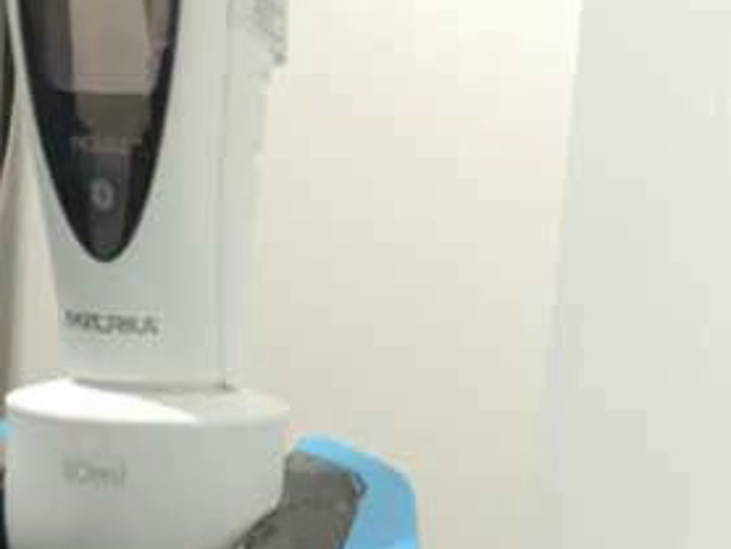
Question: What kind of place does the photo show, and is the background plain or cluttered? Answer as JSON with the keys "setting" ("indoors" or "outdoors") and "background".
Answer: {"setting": "indoors", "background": "plain"}

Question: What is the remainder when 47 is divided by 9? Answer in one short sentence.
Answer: The remainder is 2.

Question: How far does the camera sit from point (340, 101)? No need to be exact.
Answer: 1.21 m.

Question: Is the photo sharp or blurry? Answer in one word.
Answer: Blurry

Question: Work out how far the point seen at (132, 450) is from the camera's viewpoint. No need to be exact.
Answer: Maybe 0.11 m.

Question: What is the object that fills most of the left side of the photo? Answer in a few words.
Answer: A white device with a dark panel

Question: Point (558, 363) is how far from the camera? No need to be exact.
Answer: The camera is 0.60 m from point (558, 363).

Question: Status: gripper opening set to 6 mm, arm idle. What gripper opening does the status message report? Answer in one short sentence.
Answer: The gripper opening is set to 6 mm.

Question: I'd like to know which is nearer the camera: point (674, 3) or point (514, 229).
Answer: Point (674, 3).

